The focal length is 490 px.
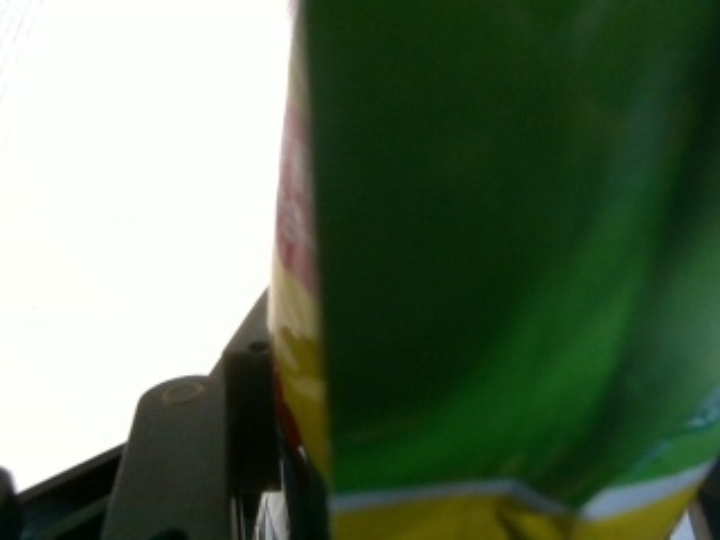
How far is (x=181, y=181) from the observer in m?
0.254

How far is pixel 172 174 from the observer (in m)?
0.247

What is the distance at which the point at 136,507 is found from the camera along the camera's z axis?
0.179ft

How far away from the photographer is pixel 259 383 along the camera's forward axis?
7.7 cm

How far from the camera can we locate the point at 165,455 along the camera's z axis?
6.1 centimetres

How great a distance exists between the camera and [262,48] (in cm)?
26.6
